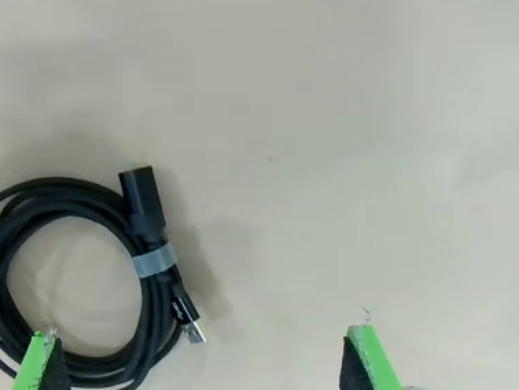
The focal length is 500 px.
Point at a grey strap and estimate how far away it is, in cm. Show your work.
Pixel: (148, 264)
Endpoints: (136, 269), (174, 253)
Apparent size = √((174 - 136)² + (269 - 253)²) = 41 px
Actual size ≈ 2.0 cm
Depth = focal length × actual size / apparent size = 500 × 2.0 / 41 = 24.4 cm
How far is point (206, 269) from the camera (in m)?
0.255
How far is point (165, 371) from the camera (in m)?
0.276
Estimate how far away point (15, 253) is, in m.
0.270
